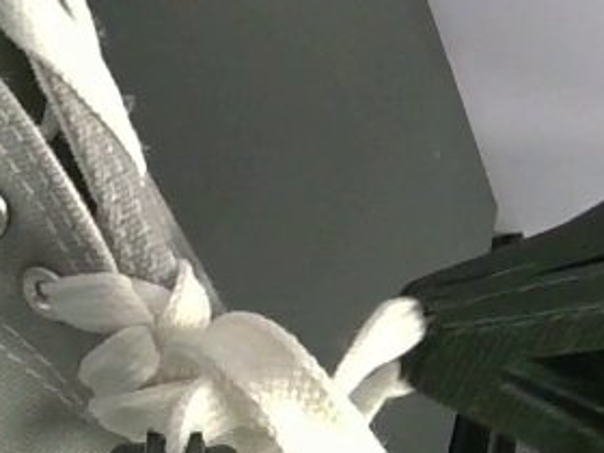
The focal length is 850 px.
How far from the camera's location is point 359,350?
138 mm

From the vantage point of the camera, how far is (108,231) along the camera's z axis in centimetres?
11.4

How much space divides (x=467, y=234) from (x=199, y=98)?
330 millimetres

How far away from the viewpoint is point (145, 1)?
251 millimetres

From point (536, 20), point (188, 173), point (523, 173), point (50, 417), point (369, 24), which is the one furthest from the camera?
point (523, 173)

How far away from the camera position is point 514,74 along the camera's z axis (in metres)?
0.674

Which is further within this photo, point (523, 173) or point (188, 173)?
point (523, 173)

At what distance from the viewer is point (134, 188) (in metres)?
0.118

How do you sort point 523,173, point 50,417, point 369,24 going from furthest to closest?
point 523,173, point 369,24, point 50,417

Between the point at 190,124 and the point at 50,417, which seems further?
the point at 190,124

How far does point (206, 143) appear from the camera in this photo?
0.880 feet

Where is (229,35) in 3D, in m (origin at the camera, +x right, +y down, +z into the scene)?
(-0.026, -0.068, 0.300)

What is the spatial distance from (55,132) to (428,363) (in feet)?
0.237

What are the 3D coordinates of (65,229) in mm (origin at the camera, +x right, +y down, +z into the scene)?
(-32, 0, 110)

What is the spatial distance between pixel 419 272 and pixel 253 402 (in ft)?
1.141

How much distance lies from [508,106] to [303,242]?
40.8 centimetres

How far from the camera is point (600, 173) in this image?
2.277ft

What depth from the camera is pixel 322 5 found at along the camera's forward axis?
39.9 centimetres

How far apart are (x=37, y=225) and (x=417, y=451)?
1.014 feet

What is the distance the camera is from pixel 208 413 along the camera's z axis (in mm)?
107

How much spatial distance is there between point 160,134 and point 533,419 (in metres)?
0.134

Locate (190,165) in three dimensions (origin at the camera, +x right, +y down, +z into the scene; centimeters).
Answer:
(-3.4, -1.9, 25.7)
